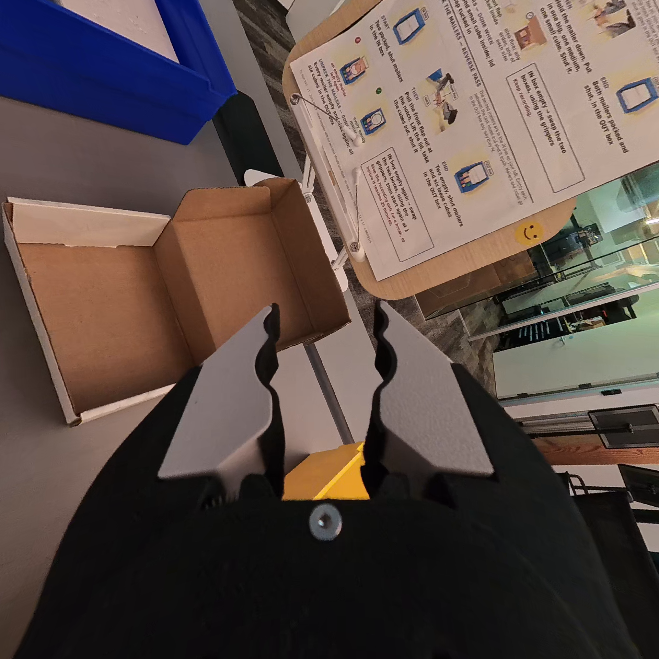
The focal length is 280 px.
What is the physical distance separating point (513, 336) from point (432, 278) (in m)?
5.52

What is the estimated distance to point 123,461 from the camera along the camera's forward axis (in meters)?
0.06

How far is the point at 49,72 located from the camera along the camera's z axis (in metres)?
0.23

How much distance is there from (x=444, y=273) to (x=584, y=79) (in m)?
0.21

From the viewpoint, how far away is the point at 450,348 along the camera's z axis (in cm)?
304.4

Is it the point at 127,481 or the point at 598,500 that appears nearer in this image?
the point at 127,481

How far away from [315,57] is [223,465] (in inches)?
17.30

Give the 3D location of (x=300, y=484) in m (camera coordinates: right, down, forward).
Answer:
(-0.028, 0.152, 0.271)

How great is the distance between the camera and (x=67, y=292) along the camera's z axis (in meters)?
0.23

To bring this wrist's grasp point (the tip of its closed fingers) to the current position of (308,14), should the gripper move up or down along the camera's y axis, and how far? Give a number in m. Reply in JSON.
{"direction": "up", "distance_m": 2.832}

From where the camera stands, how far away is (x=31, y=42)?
0.683ft

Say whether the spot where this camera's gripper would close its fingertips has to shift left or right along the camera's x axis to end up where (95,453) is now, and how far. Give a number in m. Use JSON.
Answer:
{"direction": "left", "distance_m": 0.178}

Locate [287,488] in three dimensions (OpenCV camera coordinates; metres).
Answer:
(-0.043, 0.161, 0.279)

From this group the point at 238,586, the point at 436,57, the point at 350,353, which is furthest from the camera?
the point at 350,353

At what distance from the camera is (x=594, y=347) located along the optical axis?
3436mm

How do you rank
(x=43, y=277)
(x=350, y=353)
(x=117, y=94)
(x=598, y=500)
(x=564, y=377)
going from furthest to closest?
(x=564, y=377)
(x=598, y=500)
(x=350, y=353)
(x=117, y=94)
(x=43, y=277)

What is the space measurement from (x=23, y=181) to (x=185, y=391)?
29.6 cm

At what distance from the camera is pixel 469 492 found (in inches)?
2.29

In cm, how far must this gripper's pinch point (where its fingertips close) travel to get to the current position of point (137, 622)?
12.9

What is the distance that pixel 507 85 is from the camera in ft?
0.92

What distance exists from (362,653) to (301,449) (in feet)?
1.10

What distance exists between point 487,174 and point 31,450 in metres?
0.46

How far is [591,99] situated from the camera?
10.40 inches

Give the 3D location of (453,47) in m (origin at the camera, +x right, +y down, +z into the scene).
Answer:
(0.129, -0.294, 0.288)

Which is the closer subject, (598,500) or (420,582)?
(420,582)

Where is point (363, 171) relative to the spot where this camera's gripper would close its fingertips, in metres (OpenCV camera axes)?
(0.042, -0.174, 0.174)

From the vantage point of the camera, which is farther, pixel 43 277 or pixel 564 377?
pixel 564 377
